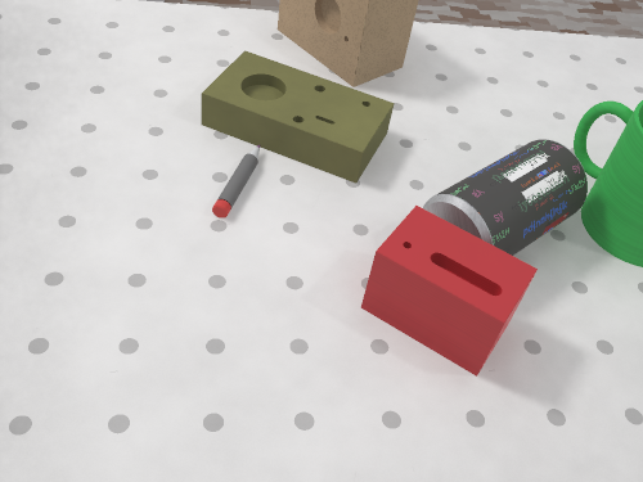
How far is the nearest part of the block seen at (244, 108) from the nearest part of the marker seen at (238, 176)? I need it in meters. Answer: 0.005 m
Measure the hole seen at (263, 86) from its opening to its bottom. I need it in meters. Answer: 0.011 m
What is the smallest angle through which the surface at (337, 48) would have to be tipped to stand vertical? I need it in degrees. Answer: 0 deg
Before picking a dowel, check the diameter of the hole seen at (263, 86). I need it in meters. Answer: 0.038 m
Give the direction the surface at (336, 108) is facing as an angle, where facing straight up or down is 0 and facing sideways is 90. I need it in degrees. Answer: 0 deg
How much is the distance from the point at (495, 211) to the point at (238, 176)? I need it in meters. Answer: 0.195 m
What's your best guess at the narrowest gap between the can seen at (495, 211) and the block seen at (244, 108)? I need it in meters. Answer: 0.072 m
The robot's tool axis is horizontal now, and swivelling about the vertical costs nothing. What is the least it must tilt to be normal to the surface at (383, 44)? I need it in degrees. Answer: 0 deg
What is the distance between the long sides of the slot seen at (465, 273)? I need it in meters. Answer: 0.011 m
